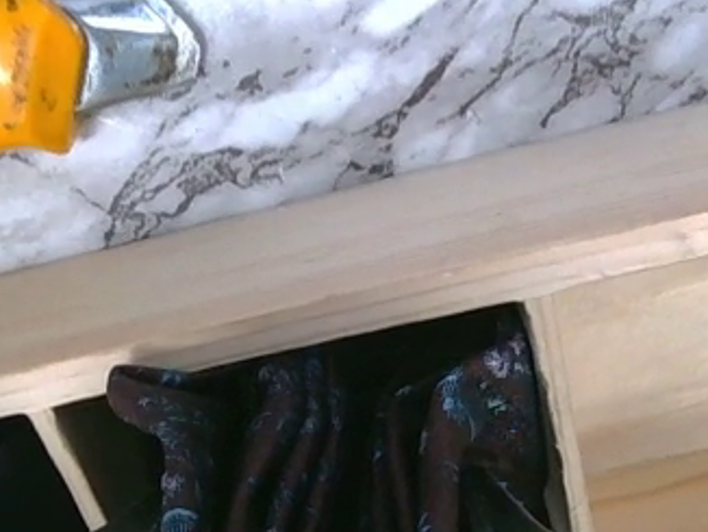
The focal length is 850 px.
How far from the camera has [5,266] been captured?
17.4 centimetres

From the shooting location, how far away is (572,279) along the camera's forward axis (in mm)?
116

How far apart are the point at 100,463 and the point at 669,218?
93 millimetres

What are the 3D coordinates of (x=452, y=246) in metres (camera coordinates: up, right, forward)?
(0.003, 0.014, 0.124)

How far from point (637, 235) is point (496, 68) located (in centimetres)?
5.6

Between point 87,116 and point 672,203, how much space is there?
10.5 cm

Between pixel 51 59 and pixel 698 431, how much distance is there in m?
0.152

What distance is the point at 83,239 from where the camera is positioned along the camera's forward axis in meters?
0.172

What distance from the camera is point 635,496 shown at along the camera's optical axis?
7.13 inches

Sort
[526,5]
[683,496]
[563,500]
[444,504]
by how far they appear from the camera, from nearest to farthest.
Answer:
[444,504] < [563,500] < [526,5] < [683,496]

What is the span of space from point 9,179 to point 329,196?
6.2 cm

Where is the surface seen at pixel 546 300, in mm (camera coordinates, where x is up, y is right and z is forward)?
(-5, 28, 122)

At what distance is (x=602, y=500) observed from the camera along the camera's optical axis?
7.20 inches

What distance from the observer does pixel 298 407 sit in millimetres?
123

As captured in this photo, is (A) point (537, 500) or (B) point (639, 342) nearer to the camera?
(A) point (537, 500)

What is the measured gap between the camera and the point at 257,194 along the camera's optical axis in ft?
0.551

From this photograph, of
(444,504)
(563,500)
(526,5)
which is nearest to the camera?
(444,504)

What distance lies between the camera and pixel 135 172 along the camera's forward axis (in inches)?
6.57

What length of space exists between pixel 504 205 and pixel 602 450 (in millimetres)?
82

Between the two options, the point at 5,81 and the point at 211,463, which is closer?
the point at 211,463

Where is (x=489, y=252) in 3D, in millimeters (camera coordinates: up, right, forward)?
(2, 19, 118)

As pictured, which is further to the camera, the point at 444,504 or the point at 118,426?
the point at 118,426

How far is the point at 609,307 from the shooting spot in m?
0.176
